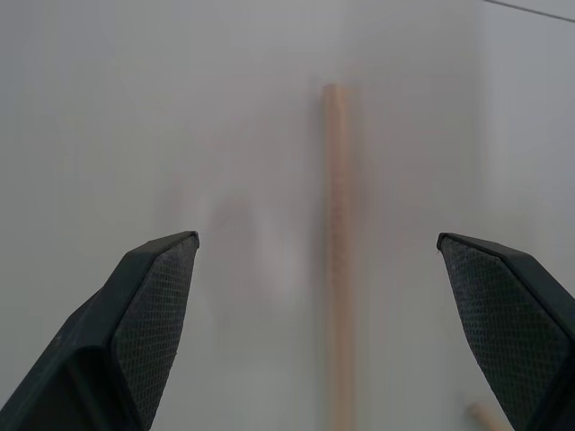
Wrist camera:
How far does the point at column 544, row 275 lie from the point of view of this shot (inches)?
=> 2.7 in
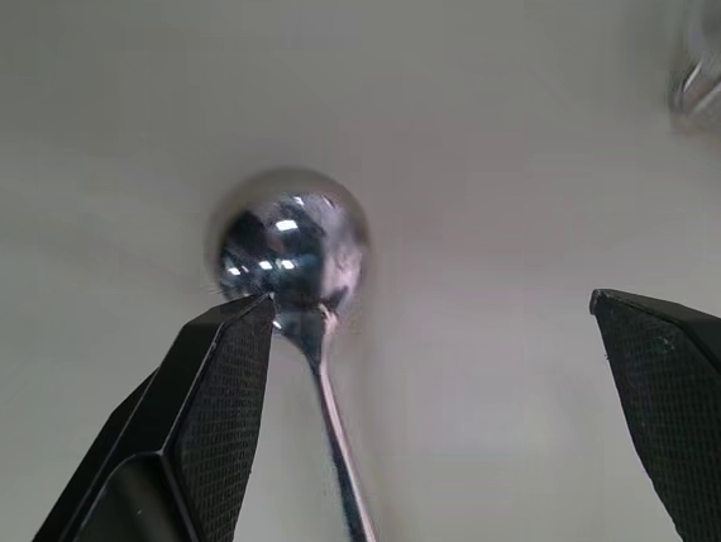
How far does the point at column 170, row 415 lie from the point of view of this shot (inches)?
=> 2.4 in
